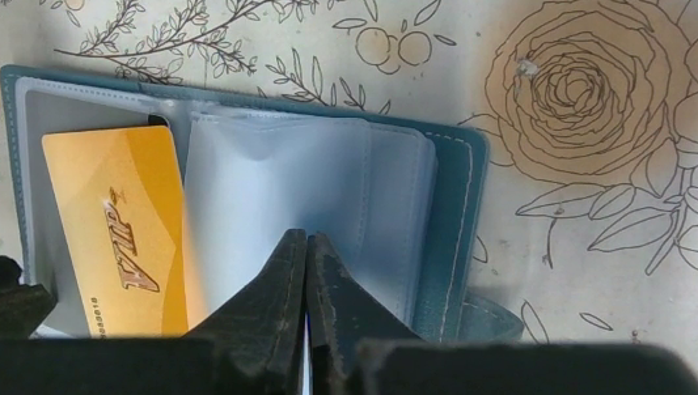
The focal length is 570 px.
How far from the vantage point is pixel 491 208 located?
138 millimetres

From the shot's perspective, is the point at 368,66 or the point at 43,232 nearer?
the point at 368,66

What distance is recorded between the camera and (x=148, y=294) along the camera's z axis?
16.9 centimetres

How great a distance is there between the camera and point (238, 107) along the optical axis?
0.15m

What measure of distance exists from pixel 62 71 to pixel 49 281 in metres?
0.07

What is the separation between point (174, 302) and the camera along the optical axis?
166 millimetres

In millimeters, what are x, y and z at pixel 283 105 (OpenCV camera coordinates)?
(-18, -25, 152)

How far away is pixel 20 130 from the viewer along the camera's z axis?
174 millimetres

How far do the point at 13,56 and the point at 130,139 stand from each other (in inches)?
2.82

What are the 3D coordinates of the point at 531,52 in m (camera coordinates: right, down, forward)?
(0.040, -0.032, 0.126)

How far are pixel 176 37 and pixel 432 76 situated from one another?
0.08 metres

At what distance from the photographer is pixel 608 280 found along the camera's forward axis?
132 millimetres

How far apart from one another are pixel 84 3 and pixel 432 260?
13.2cm

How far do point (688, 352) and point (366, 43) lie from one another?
0.332 ft

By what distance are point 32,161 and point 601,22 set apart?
0.545ft

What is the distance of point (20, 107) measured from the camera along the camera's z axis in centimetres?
17.1

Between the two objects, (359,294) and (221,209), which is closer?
(359,294)

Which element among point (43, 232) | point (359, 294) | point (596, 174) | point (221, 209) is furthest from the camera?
point (43, 232)

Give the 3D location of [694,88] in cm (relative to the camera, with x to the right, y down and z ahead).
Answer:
(6.9, -2.2, 11.7)

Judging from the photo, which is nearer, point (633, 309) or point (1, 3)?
point (633, 309)

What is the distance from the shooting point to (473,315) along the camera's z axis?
0.15 metres

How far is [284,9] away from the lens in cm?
14.6

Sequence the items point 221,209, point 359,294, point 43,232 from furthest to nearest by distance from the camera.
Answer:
point 43,232, point 221,209, point 359,294
